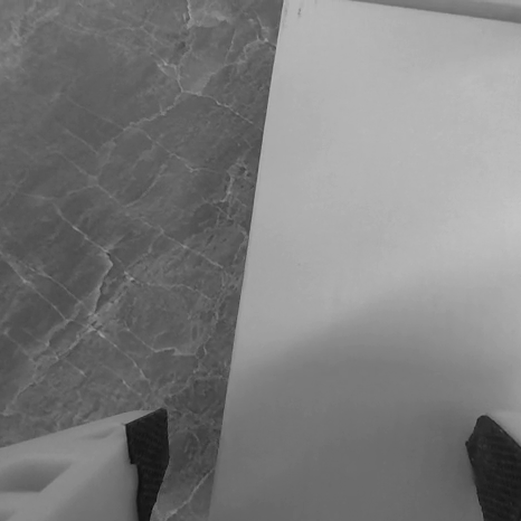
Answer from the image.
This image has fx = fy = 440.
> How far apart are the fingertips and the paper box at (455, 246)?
about 50 millimetres
